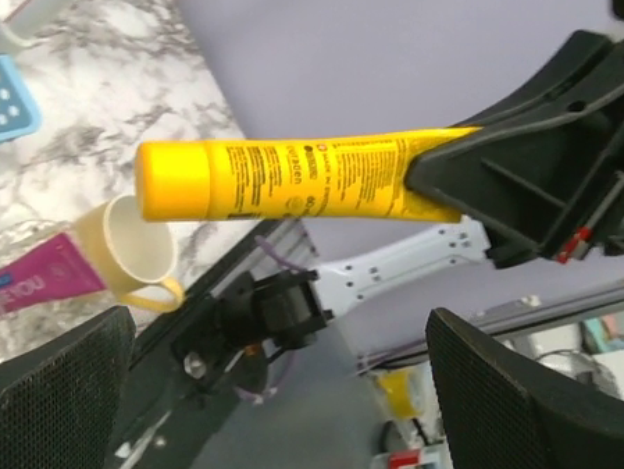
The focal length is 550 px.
With two side-by-side cameras at this spot, which would have the smaller pixel offset between views: the yellow tube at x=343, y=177 or the pale yellow mug? the pale yellow mug
For someone looking through this camera's viewfinder, is the pale yellow mug on their right or left? left
So that the arms' paths don't cross, which object should the left-hand arm in the image handle, the yellow tube or the pale yellow mug? the pale yellow mug
If a robot cleared objects in order of distance from the camera, farthest first, would the yellow tube be cleared before the pale yellow mug? no
If a gradient fades the image to black at its bottom edge, which of the pale yellow mug or the yellow tube would be dimmed more? the pale yellow mug
